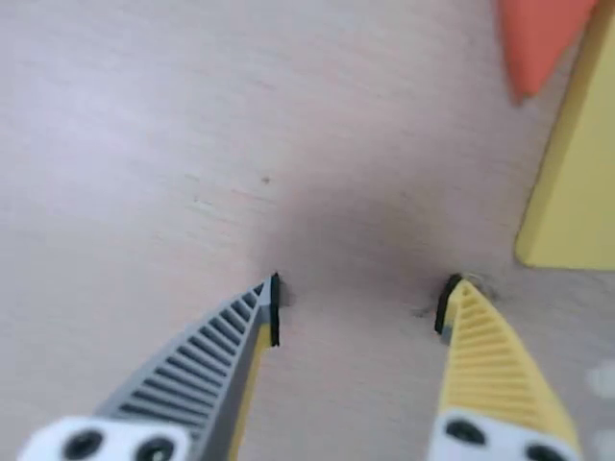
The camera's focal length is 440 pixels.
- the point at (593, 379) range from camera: 13 centimetres.
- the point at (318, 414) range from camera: 14 centimetres.
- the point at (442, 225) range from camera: 11 centimetres.
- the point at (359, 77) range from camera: 9 centimetres.
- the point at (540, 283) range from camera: 12 centimetres.
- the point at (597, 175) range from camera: 10 centimetres.
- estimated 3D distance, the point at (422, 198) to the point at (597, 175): 4 centimetres.
